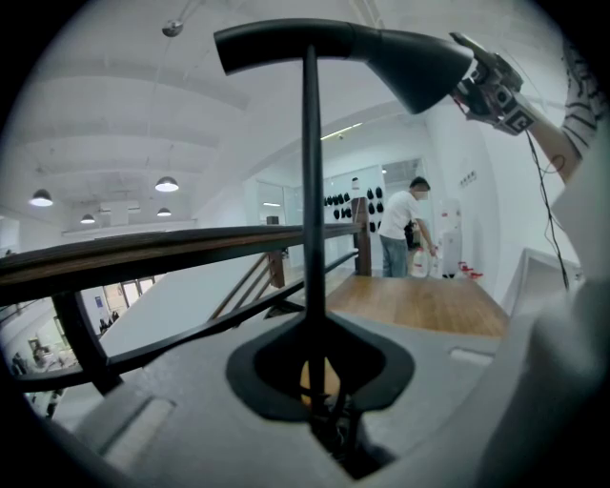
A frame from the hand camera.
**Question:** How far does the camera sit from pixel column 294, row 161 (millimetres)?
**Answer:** 3941 millimetres

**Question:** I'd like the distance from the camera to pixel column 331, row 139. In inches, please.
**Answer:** 132 inches

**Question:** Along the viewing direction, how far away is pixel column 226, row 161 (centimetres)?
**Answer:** 288 centimetres

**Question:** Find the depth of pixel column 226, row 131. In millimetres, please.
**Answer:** 2664 millimetres

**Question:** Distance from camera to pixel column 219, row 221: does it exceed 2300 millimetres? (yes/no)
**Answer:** yes

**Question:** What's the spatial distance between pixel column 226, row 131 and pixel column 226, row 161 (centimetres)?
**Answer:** 79 centimetres

